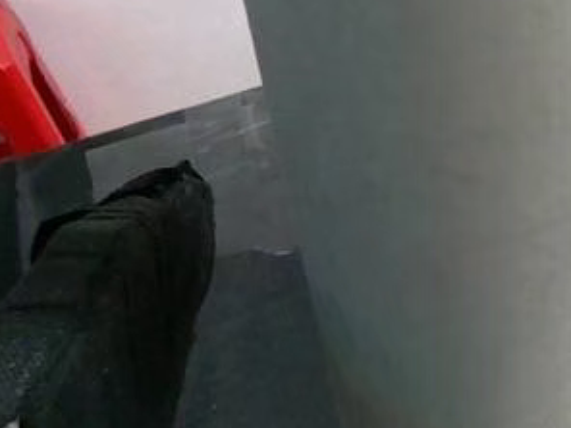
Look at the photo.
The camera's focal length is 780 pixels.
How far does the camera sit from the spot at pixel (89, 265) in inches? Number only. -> 3.1
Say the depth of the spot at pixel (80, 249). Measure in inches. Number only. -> 3.2
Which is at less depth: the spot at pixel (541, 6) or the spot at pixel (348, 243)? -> spot at pixel (541, 6)
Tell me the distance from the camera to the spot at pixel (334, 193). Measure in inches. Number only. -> 3.2
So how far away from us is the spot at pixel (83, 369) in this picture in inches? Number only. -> 2.8
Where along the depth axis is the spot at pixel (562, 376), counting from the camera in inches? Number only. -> 3.4
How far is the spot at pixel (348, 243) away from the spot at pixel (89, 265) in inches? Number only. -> 1.0
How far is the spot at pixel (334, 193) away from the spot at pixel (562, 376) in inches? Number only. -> 1.3
